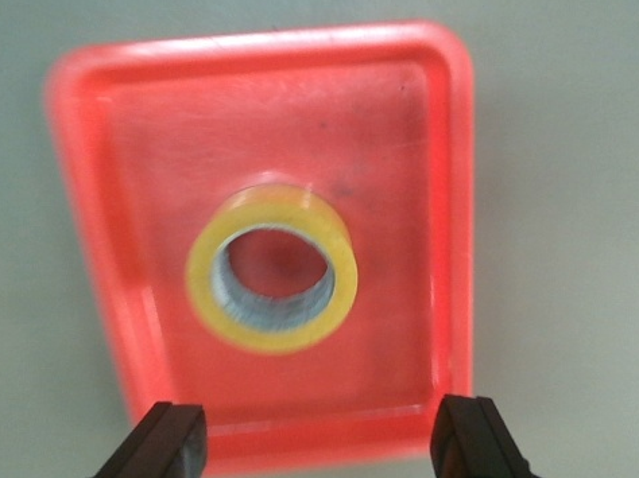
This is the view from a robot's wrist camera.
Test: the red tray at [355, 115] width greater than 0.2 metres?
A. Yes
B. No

A

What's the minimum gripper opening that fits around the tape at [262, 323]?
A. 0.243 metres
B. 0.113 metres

B

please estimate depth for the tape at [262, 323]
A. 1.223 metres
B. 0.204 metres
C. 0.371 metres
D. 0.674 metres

C

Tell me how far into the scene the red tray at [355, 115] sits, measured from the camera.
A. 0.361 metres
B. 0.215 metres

A

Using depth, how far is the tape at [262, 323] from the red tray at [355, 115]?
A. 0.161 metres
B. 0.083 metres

A

